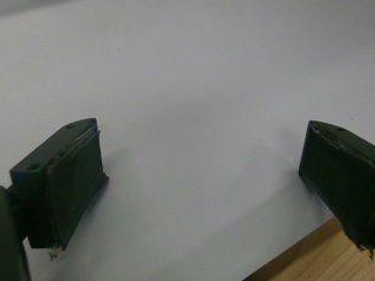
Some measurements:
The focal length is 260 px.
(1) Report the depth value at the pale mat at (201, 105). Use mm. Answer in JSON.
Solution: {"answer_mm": 124}
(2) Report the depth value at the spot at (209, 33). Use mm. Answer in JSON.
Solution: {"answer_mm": 156}
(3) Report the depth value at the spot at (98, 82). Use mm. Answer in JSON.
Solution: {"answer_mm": 131}
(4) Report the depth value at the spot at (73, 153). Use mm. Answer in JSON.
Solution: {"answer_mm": 70}
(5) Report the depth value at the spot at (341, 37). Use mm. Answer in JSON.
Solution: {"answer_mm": 158}
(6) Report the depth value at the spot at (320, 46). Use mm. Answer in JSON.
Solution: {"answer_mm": 153}
